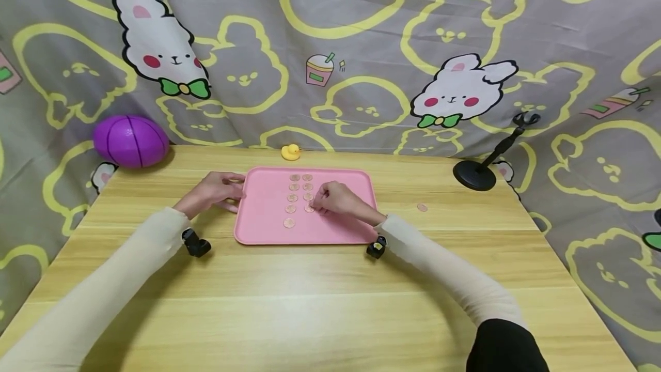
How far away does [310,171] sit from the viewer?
62.1 cm

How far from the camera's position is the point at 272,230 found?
19.51 inches

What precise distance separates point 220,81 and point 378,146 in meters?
0.421

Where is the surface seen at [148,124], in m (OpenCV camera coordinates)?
(-0.386, -0.147, 0.508)

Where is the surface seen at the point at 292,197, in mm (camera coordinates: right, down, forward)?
(-87, 27, 556)

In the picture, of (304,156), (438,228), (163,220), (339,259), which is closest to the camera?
(163,220)

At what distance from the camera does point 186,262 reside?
443 mm

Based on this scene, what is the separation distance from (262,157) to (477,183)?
57.7 cm

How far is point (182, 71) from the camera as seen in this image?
46.2 cm

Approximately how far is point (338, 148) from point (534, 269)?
543 mm

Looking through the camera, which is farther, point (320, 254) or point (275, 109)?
point (275, 109)

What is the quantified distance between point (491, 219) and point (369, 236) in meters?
0.321

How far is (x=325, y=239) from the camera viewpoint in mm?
498

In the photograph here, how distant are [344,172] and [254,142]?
0.830 ft

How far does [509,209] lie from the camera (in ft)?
2.023

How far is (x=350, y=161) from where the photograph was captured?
662 mm

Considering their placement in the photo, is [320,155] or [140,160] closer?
[140,160]

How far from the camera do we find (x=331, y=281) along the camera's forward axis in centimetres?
44.4

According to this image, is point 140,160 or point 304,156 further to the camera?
point 304,156

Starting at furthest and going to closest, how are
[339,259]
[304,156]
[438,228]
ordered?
[304,156]
[438,228]
[339,259]

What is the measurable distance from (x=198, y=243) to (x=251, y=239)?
0.099 meters

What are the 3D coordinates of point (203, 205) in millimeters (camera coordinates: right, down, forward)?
(-223, 36, 420)

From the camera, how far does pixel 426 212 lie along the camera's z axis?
574mm
